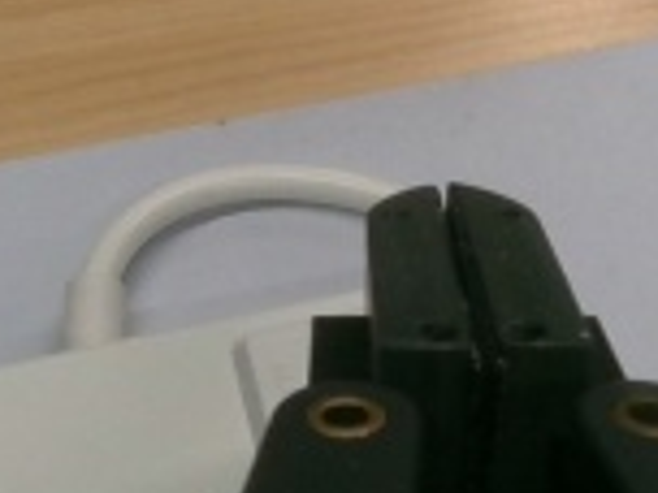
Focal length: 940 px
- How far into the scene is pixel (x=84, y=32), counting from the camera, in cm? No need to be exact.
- 25 centimeters
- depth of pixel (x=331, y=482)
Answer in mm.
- 65 millimeters
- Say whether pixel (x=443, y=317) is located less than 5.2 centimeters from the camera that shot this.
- Nope
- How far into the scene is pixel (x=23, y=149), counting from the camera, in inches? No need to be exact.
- 9 inches
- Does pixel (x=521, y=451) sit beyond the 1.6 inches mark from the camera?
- Yep
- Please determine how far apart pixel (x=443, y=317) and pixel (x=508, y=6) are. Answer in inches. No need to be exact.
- 8 inches
